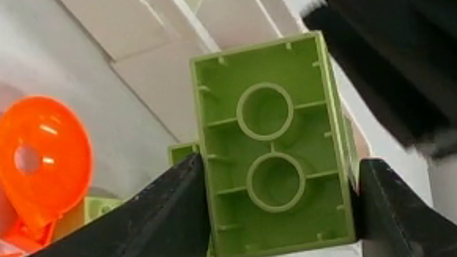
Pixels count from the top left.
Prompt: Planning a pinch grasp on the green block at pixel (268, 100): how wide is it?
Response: about 3.3 centimeters

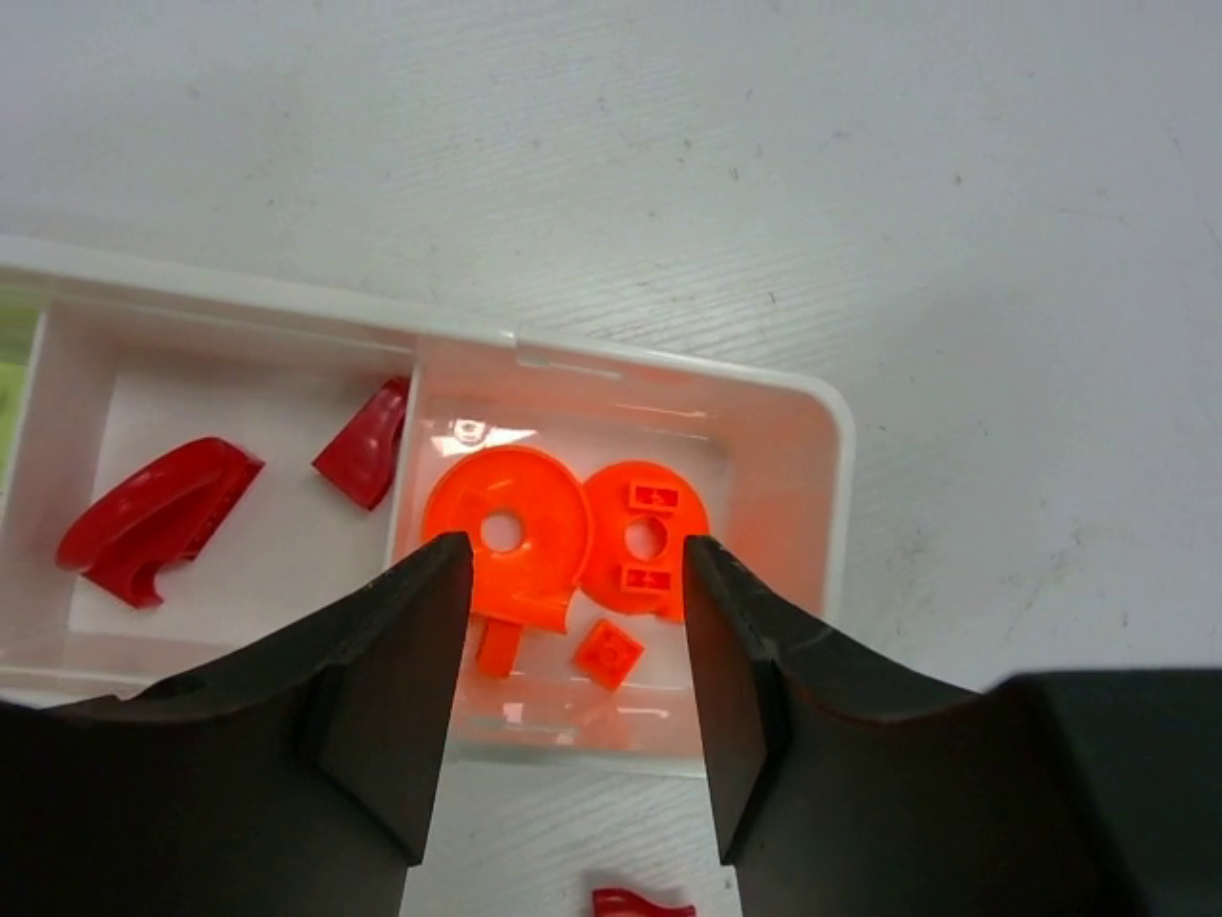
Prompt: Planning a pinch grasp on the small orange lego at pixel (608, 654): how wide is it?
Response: about 1.6 centimeters

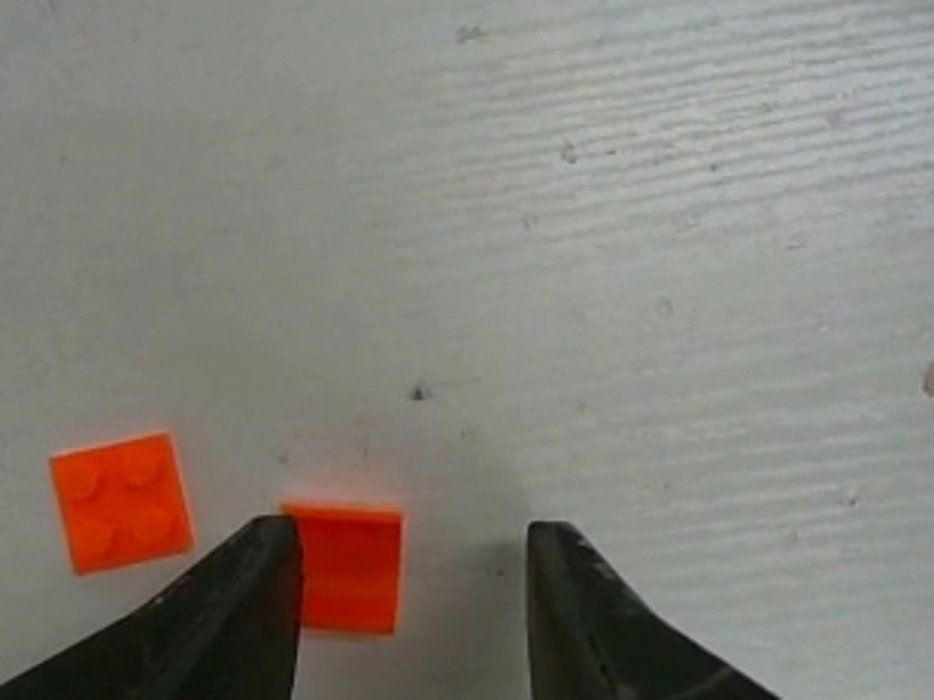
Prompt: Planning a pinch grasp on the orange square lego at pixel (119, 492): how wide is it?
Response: about 1.6 centimeters

